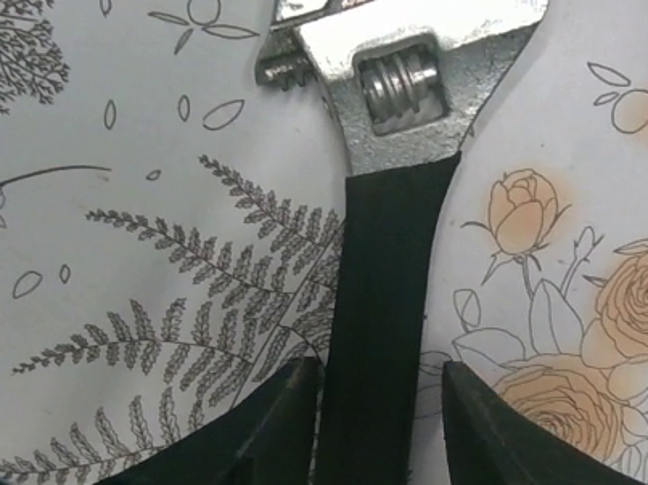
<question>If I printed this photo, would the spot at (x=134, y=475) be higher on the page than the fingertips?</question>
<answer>No.</answer>
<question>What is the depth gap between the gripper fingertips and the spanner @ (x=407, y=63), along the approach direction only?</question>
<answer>Still 3.4 cm.</answer>
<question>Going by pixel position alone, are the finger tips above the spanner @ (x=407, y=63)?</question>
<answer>No.</answer>
